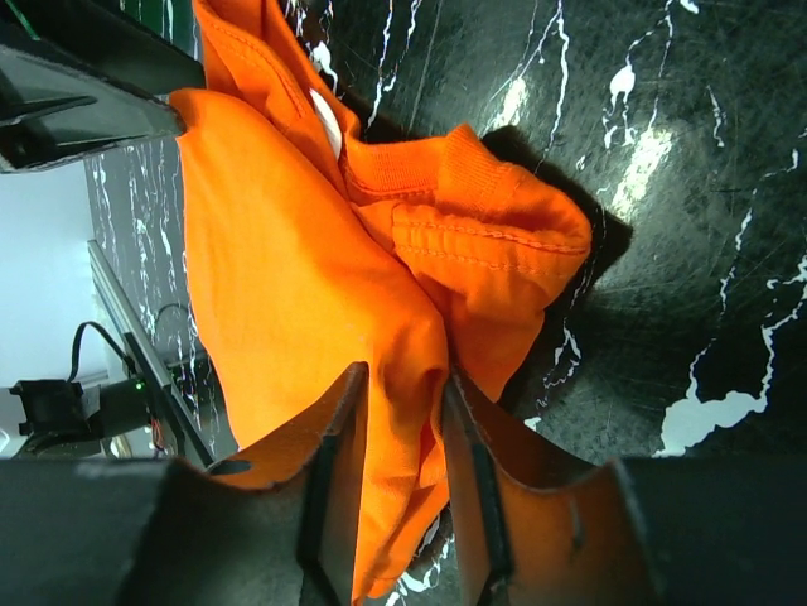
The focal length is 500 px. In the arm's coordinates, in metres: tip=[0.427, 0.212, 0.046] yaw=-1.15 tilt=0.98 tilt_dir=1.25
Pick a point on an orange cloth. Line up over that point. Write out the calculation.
Orange cloth: at (385, 253)
Going straight down, the gripper lands at: (402, 372)
Gap right in the picture: about -0.023 m
Gap up in the picture: about 0.032 m
Picture right, in the arm's axes = (cos(yaw), sin(yaw)) = (cos(-1.15), sin(-1.15)) = (0.408, -0.913)
Picture up, in the arm's axes = (-sin(yaw), cos(yaw)) = (0.913, 0.408)
Move = gap right * picture right + gap up * picture up = -0.023 * (0.408, -0.913) + 0.032 * (0.913, 0.408) = (0.020, 0.034) m
Goal = tip + move = (0.427, 0.212) + (0.020, 0.034) = (0.447, 0.246) m
Distance to move = sqrt(0.020^2 + 0.034^2) = 0.039 m
Lined up already (within 0.02 m)? 0.039 >= 0.02, so no
